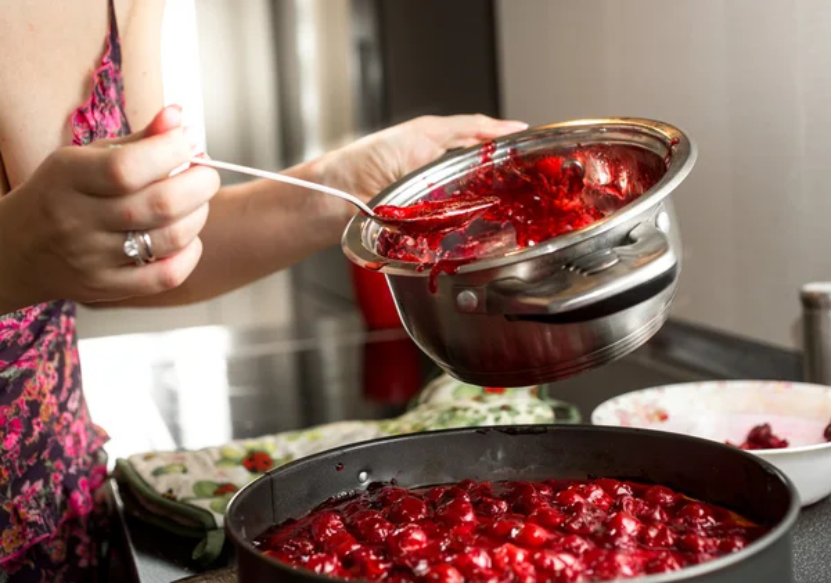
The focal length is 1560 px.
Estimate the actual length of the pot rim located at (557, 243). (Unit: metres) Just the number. 0.180
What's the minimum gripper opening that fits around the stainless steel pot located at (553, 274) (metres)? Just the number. 0.159
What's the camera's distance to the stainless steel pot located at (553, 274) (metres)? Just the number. 0.723
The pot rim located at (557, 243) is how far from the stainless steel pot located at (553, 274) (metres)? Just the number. 0.017
